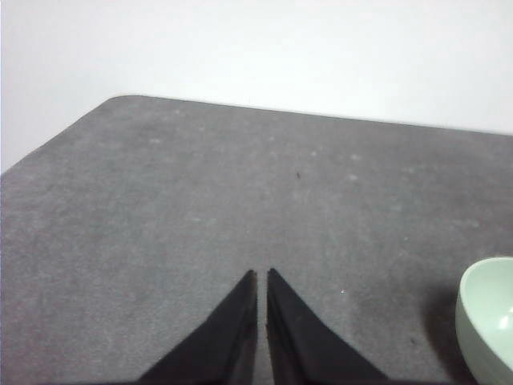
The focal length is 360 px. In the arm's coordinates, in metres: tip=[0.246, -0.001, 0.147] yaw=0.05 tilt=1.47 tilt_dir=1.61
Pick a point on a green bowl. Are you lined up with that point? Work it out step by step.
Green bowl: pixel (489, 322)
Where the gripper would land if it went straight down: below the picture
Gap right in the picture ≈ 0.186 m
Gap up in the picture ≈ 0.113 m
Picture right, in the arm's axes = (cos(yaw), sin(yaw)) = (cos(0.05), sin(0.05)) = (0.999, 0.050)
Picture up, in the arm's axes = (-sin(yaw), cos(yaw)) = (-0.050, 0.999)
Move = gap right × picture right + gap up × picture up = 0.186 × (0.999, 0.050) + 0.113 × (-0.050, 0.999) = (0.180, 0.122) m
Goal = tip + move = (0.246, -0.001) + (0.180, 0.122) = (0.426, 0.121) m
Length of the move = √(0.180² + 0.122²) = 0.217 m
Lined up (within 0.02 m)? 0.217 ≥ 0.02, so no
